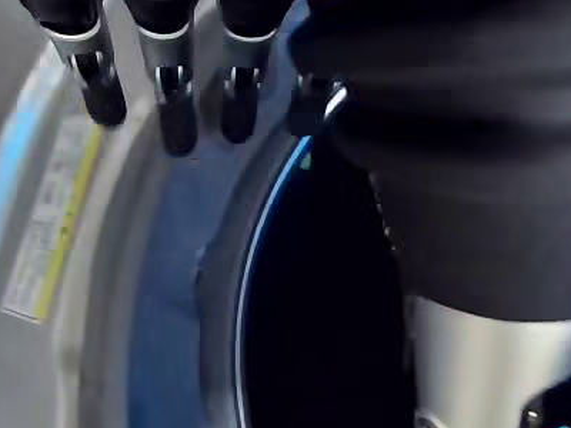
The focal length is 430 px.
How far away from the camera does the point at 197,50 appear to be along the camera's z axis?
16.0cm

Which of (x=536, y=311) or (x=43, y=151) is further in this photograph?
(x=43, y=151)

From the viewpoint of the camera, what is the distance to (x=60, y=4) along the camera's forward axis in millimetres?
94

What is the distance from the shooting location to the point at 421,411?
2.97 inches

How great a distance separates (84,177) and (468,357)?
151mm

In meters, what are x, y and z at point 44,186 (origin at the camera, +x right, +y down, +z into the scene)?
(-0.099, -0.011, 0.170)

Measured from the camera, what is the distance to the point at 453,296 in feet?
0.210

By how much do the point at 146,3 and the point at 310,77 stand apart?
5.8 cm

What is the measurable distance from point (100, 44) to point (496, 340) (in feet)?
0.401

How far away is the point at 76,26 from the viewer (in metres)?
0.107

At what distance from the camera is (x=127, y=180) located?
0.508 feet

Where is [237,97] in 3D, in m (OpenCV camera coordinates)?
(-0.018, -0.042, 0.153)

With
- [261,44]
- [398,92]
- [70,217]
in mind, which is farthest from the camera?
[70,217]

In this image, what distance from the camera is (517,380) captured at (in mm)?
66

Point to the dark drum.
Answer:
(317, 338)

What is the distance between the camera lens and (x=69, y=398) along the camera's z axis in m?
0.141

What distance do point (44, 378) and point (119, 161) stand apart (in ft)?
0.270
